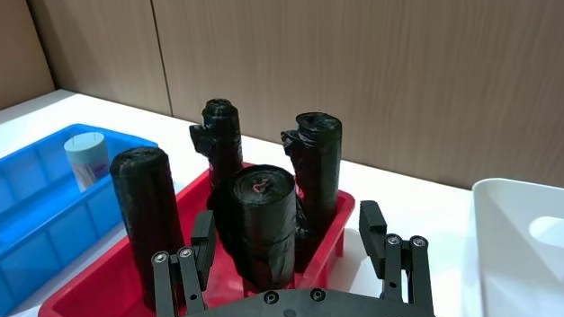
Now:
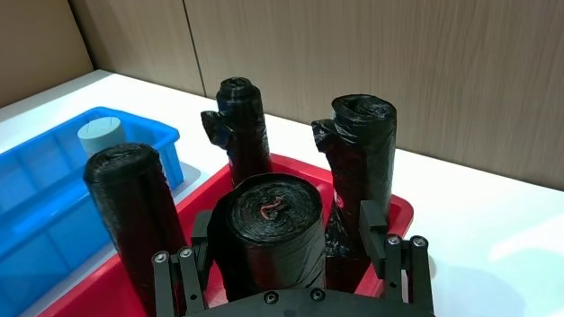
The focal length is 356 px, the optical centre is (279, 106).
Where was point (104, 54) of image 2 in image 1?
[68, 75]
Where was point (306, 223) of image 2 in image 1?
[284, 193]
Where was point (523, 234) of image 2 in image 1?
[436, 221]
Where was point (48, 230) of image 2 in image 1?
[47, 229]
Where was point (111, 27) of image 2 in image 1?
[78, 49]
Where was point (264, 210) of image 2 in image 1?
[255, 187]
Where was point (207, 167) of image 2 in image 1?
[180, 178]
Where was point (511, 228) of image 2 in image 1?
[427, 217]
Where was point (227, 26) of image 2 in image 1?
[197, 54]
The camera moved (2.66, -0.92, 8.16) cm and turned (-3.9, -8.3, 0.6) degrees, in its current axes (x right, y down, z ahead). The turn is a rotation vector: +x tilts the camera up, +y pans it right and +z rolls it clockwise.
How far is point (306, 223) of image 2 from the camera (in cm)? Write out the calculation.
In image 1: (284, 193)
Lens distortion: small
Without the rotation = (284, 193) rotated by (3.9, 8.3, -0.6) degrees = (336, 168)
Disparity in y = 168 - 223 = -55 px
Pixels from centre = 168 - 106 = 62 px
Depth = (focal length · move down - pixels from centre · move ahead) / disparity = (356 · (-0.92) - 62 · 8.16) / (-55) = (-327.52 - 505.92) / (-55) = -833.44 / (-55) = 15.2 cm
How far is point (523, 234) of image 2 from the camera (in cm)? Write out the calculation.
In image 1: (436, 221)
Lens distortion: small
Without the rotation = (436, 221) rotated by (3.9, 8.3, -0.6) degrees = (499, 201)
Disparity in y = 201 - 234 = -33 px
Pixels from centre = 201 - 106 = 95 px
Depth = (focal length · move down - pixels from centre · move ahead) / disparity = (356 · (-0.92) - 95 · 8.16) / (-33) = (-327.52 - 775.2) / (-33) = -1102.72 / (-33) = 33.4 cm
